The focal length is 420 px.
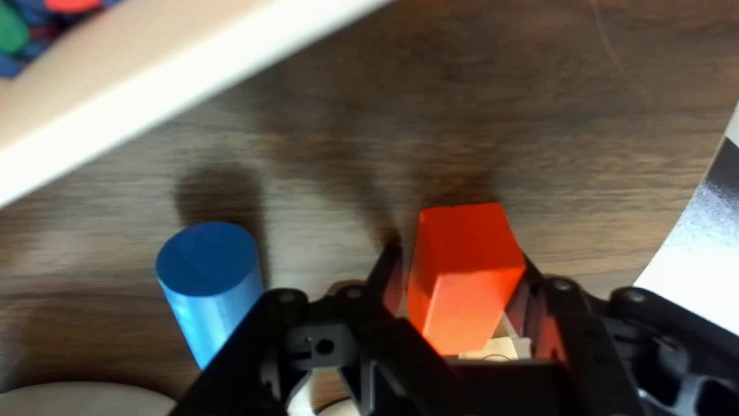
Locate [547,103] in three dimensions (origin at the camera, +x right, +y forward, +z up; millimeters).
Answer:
(50, 122, 31)

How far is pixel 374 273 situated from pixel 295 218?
0.033 m

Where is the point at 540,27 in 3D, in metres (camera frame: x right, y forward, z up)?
(0.041, 0.105, 0.046)

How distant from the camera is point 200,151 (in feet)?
0.392

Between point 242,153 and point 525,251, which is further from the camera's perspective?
point 525,251

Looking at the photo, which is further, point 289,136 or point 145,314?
point 145,314

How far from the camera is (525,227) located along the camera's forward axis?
0.165m

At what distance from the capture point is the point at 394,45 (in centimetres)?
10.4

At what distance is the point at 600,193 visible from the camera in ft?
0.508

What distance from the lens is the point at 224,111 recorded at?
11.1 cm

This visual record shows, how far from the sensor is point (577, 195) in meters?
0.154

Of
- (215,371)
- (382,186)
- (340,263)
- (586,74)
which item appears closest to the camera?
(215,371)

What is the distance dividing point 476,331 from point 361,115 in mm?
90

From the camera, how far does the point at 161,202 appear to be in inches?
5.17

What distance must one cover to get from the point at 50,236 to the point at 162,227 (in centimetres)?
3.5

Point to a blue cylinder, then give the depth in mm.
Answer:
(211, 283), 124 mm

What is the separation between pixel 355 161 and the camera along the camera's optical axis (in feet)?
0.424

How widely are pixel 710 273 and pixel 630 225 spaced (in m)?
1.342
